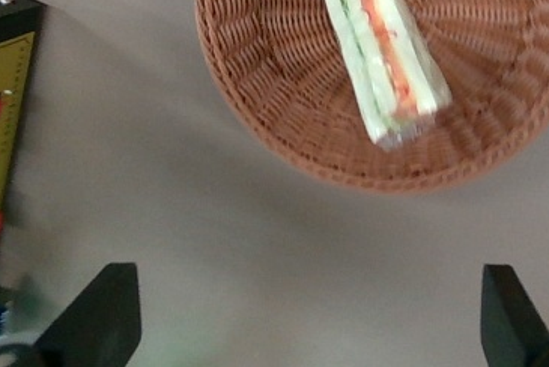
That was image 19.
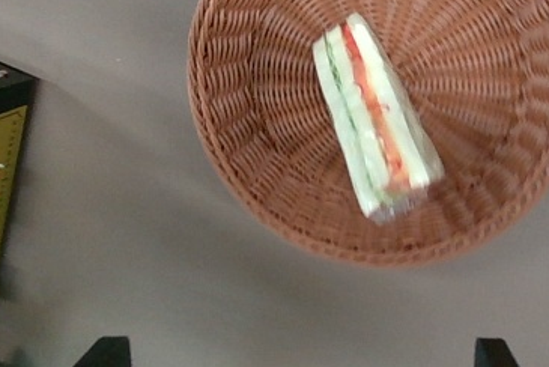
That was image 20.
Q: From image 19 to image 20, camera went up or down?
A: Up
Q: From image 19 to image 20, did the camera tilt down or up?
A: Up
